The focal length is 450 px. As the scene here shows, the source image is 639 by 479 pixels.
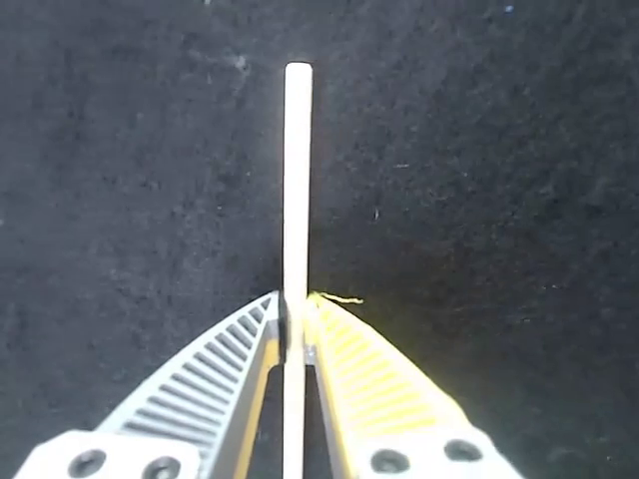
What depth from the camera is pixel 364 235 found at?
5.76 inches

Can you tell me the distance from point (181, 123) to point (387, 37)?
6.6 centimetres

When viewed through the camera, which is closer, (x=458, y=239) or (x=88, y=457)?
(x=88, y=457)

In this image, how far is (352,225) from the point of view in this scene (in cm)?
14.6

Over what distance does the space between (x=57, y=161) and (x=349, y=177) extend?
0.094 m

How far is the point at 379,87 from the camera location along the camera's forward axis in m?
0.131

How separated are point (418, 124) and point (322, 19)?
0.040 metres

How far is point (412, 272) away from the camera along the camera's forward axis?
149mm

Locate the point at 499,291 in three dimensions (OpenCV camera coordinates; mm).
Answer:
(62, 19, 149)

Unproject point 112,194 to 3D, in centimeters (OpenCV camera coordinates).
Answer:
(-6.4, -1.3, 14.9)

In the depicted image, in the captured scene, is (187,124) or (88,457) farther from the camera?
(187,124)

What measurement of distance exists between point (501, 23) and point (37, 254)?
16.4cm

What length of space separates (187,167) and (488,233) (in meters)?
0.097

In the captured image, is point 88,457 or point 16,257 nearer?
point 88,457

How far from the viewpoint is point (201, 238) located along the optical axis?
15.3cm

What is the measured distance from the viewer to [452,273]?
0.485ft

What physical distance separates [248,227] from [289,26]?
62 millimetres

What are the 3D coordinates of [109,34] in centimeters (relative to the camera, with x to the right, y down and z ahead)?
(-5.8, -5.9, 13.4)

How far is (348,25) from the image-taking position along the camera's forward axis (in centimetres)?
12.6

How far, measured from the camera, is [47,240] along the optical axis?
0.156m

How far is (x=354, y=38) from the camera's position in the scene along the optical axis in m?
0.127
